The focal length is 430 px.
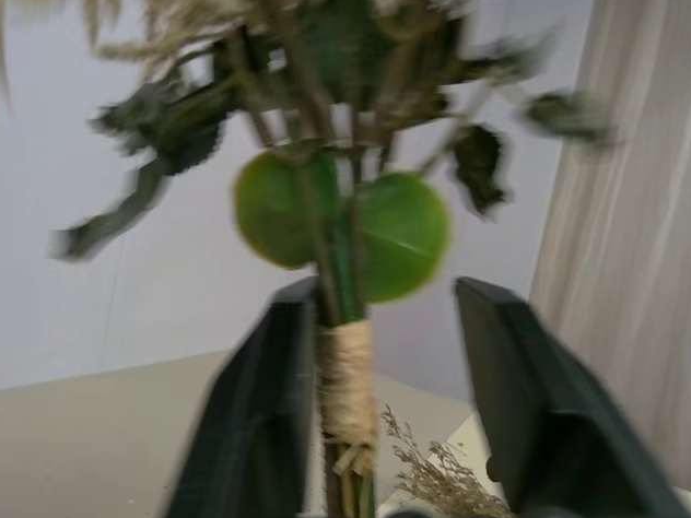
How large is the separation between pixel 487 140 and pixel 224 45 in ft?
0.226

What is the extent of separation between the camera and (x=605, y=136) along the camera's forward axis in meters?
0.105

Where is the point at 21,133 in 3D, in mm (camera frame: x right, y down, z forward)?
(-320, -124, 420)

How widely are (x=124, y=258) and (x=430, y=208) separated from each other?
52.9cm

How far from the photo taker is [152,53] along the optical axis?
10.7cm

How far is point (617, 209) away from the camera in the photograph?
1.039 meters

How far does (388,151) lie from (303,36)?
0.031 metres

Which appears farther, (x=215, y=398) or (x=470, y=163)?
(x=470, y=163)

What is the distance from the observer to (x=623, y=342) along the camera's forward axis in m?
1.021

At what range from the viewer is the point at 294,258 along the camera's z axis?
0.342 ft

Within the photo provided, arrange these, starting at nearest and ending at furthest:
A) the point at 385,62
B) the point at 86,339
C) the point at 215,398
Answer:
1. the point at 215,398
2. the point at 385,62
3. the point at 86,339

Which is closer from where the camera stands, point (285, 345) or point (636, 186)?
point (285, 345)

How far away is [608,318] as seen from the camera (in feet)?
3.440

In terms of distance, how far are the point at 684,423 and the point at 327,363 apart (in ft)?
3.788

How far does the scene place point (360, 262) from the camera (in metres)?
0.100

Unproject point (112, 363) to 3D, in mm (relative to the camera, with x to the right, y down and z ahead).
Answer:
(-303, 136, 553)

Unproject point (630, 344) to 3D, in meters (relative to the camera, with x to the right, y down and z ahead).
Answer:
(0.679, 0.205, 1.011)

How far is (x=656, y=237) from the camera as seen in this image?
3.214ft

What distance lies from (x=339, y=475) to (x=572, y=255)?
3.863 feet

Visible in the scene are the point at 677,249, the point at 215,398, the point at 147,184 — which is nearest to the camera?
the point at 215,398

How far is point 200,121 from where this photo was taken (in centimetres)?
10.6

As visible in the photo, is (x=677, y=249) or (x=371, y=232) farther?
(x=677, y=249)

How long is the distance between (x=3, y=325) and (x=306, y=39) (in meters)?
0.501
